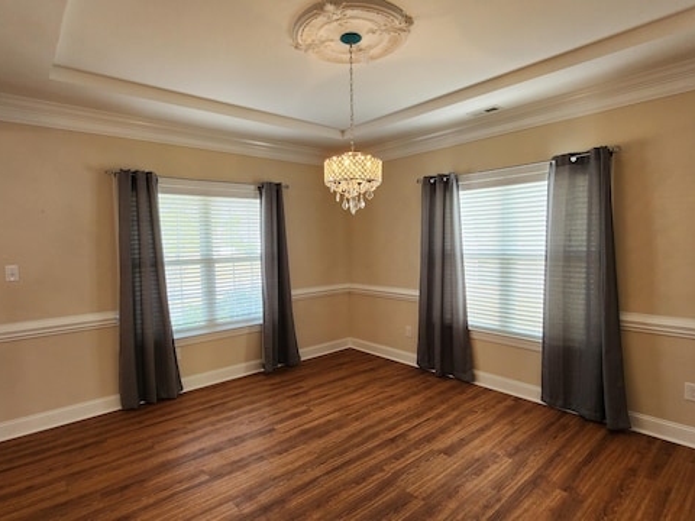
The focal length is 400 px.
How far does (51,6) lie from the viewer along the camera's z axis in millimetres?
1841

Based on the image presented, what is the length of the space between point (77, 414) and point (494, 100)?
13.9ft

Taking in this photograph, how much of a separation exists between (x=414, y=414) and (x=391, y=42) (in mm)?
2737

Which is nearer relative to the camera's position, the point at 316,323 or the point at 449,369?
the point at 449,369

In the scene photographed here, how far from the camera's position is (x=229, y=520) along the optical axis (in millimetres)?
2103

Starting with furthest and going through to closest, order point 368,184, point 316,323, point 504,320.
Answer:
1. point 316,323
2. point 504,320
3. point 368,184

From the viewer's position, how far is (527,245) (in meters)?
3.58

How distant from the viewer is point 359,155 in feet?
8.41

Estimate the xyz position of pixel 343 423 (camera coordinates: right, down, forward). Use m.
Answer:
(-0.03, 1.28, 3.19)

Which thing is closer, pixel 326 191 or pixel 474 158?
pixel 474 158

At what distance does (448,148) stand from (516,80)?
121cm

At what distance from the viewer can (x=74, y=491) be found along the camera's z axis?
7.73ft

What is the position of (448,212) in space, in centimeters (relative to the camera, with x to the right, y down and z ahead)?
(100, -48, 404)

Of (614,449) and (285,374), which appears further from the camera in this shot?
(285,374)

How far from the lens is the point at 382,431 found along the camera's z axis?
3.05 metres

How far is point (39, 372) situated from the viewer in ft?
10.2

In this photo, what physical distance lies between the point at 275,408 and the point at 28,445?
180 centimetres

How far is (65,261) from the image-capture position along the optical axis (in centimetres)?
322

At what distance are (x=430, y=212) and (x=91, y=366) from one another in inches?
135

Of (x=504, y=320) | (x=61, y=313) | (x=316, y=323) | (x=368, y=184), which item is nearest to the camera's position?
(x=368, y=184)

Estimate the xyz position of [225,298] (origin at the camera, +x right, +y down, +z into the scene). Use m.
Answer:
(-1.28, 0.40, 4.19)

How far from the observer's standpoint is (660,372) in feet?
9.60

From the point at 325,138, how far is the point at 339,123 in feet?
0.97
